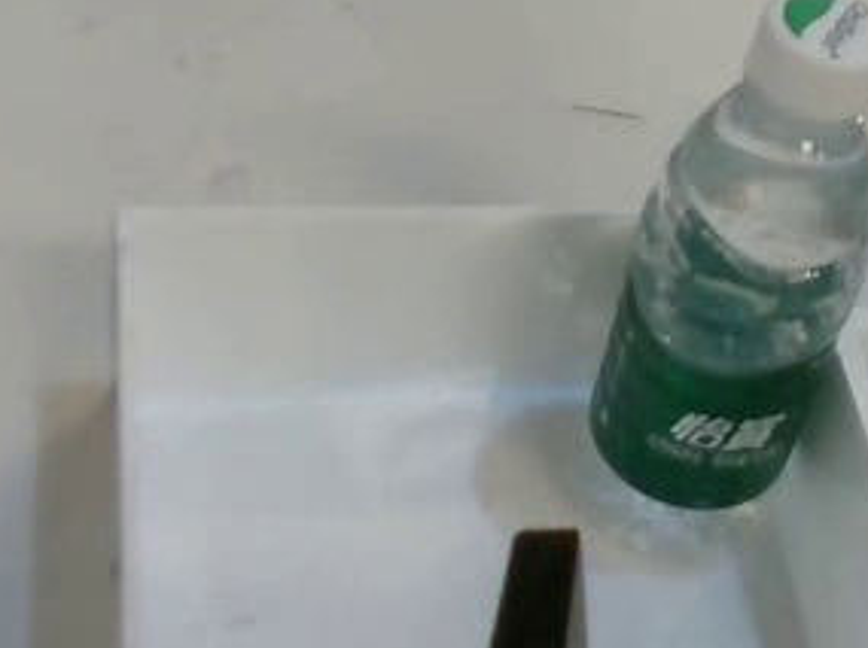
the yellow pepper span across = no yellow pepper in this image
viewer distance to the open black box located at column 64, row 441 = no open black box in this image
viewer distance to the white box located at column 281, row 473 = 0.54 m
